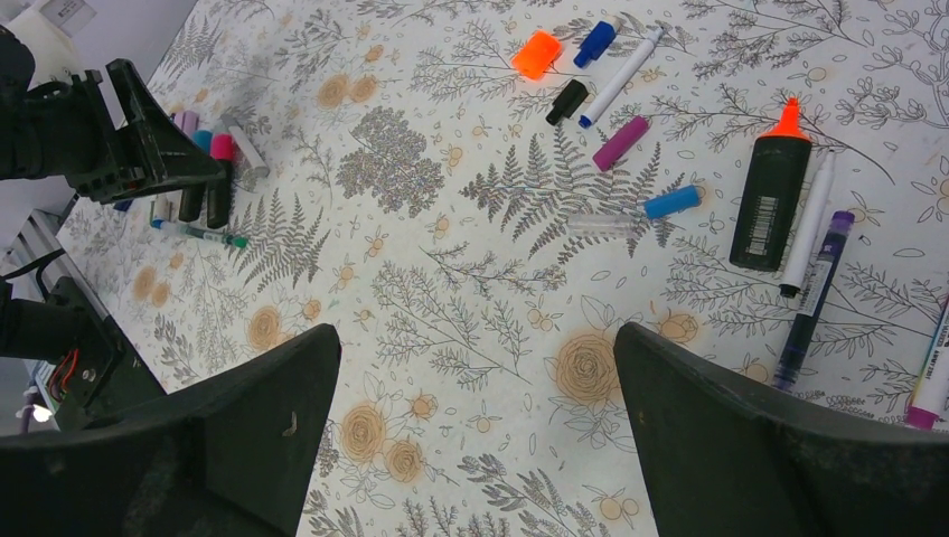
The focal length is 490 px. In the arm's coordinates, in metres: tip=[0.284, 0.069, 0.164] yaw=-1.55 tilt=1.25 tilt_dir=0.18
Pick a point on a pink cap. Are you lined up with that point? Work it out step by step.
Pink cap: at (633, 129)
Going straight down, the gripper lands at: (601, 385)
Gap right in the image ≈ 0.037 m
Gap up in the image ≈ 0.159 m
Image right, in the arm's axes = (cos(yaw), sin(yaw)) = (cos(-1.55), sin(-1.55)) = (0.021, -1.000)
Image up, in the arm's axes = (-sin(yaw), cos(yaw)) = (1.000, 0.021)
Move = gap right × image right + gap up × image up = 0.037 × (0.021, -1.000) + 0.159 × (1.000, 0.021) = (0.160, -0.034) m
Target = tip + move = (0.284, 0.069) + (0.160, -0.034) = (0.444, 0.035) m
Distance to move = √(0.160² + (-0.034)²) = 0.164 m
Lined up (within 0.02 m)? 0.164 ≥ 0.02, so no
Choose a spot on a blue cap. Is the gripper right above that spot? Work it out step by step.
Blue cap: at (683, 198)
Going straight down, the gripper lands at: (601, 385)
Gap right in the image ≈ 0.060 m
Gap up in the image ≈ 0.104 m
Image right, in the arm's axes = (cos(yaw), sin(yaw)) = (cos(-1.55), sin(-1.55)) = (0.021, -1.000)
Image up, in the arm's axes = (-sin(yaw), cos(yaw)) = (1.000, 0.021)
Move = gap right × image right + gap up × image up = 0.060 × (0.021, -1.000) + 0.104 × (1.000, 0.021) = (0.105, -0.058) m
Target = tip + move = (0.284, 0.069) + (0.105, -0.058) = (0.389, 0.011) m
Distance to move = √(0.105² + (-0.058)²) = 0.120 m
Lined up (within 0.02 m)? 0.120 ≥ 0.02, so no
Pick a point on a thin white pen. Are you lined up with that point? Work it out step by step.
Thin white pen: at (601, 103)
Going straight down, the gripper lands at: (601, 385)
Gap right in the image ≈ 0.019 m
Gap up in the image ≈ 0.187 m
Image right, in the arm's axes = (cos(yaw), sin(yaw)) = (cos(-1.55), sin(-1.55)) = (0.021, -1.000)
Image up, in the arm's axes = (-sin(yaw), cos(yaw)) = (1.000, 0.021)
Move = gap right × image right + gap up × image up = 0.019 × (0.021, -1.000) + 0.187 × (1.000, 0.021) = (0.187, -0.015) m
Target = tip + move = (0.284, 0.069) + (0.187, -0.015) = (0.471, 0.054) m
Distance to move = √(0.187² + (-0.015)²) = 0.188 m
Lined up (within 0.02 m)? 0.188 ≥ 0.02, so no
